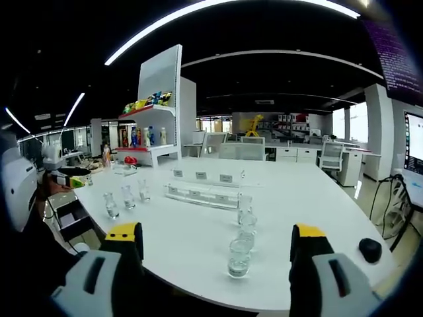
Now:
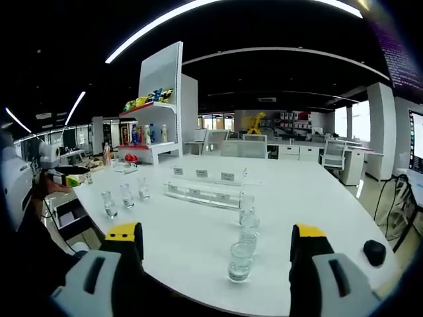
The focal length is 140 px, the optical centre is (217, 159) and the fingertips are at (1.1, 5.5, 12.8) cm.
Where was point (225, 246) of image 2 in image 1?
[224, 243]
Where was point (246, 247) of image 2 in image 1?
[244, 244]
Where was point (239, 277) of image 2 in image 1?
[238, 273]
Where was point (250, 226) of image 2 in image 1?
[248, 223]
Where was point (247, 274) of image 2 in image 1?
[246, 270]
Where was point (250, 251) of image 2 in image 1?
[248, 247]
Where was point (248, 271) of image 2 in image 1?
[247, 267]
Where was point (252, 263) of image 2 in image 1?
[251, 259]
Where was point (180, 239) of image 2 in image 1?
[181, 238]
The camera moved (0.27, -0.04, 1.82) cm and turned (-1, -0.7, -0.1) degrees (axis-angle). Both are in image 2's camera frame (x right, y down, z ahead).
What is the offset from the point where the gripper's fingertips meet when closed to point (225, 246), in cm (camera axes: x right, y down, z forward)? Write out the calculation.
Match in image 1: (224, 243)
Lens distortion: too large to triangulate
Estimated depth ≈ 29.7 cm
Right of the camera ≈ 1.9 cm
Down from the camera ≈ 21.4 cm
Offset = (right, down, depth) - fingertips = (1.9, 21.4, 29.7) - (1.1, 5.5, 12.8) = (0.8, 15.9, 16.9) cm
Between the fingers? no
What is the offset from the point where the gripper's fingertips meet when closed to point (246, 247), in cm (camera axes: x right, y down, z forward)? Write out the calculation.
Match in image 1: (244, 244)
Lens distortion: too large to triangulate
Estimated depth ≈ 19.0 cm
Right of the camera ≈ 4.7 cm
Down from the camera ≈ 14.4 cm
Offset = (right, down, depth) - fingertips = (4.7, 14.4, 19.0) - (1.1, 5.5, 12.8) = (3.6, 8.9, 6.2) cm
Between the fingers? no
